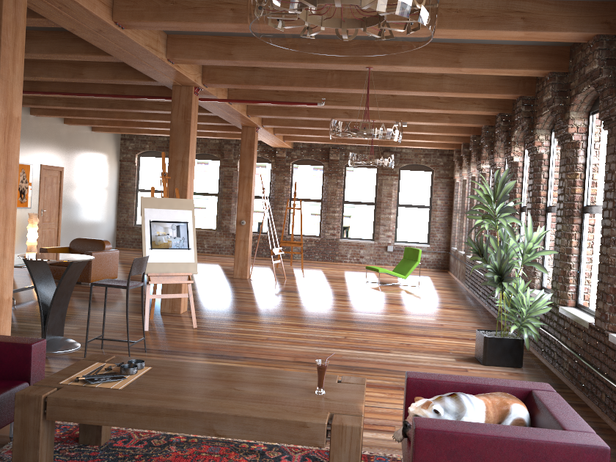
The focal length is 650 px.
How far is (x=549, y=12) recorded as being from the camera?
17.5 ft

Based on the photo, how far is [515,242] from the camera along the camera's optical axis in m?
6.66

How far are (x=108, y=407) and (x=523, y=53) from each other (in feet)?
18.2

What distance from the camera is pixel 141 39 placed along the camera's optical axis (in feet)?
21.3

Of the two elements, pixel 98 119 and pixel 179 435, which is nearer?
pixel 179 435

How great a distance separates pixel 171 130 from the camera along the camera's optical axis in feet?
28.7

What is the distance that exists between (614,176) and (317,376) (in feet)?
10.3

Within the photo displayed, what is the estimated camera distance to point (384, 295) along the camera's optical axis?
1199 cm

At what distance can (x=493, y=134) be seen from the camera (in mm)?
11132

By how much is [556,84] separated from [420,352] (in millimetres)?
3235

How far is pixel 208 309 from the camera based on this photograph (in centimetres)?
936

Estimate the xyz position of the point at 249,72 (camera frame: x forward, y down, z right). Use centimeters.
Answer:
(859, -211, -78)

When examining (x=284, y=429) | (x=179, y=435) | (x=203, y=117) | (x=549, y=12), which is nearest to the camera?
(x=284, y=429)

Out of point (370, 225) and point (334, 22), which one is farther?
point (370, 225)

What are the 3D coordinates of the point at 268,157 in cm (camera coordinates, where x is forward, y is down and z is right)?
(1790, -204, -110)

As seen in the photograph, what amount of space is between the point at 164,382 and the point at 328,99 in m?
7.03

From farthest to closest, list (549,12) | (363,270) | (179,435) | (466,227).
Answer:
(363,270) → (466,227) → (549,12) → (179,435)

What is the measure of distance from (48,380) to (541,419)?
2.63 metres

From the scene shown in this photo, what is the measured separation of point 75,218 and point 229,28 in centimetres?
1145

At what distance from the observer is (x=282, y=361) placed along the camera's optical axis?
21.4 ft

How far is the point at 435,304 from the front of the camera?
11150 millimetres

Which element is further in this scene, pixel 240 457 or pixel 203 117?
pixel 203 117

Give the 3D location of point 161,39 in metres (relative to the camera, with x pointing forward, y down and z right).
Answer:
(7.05, -2.09, -1.60)
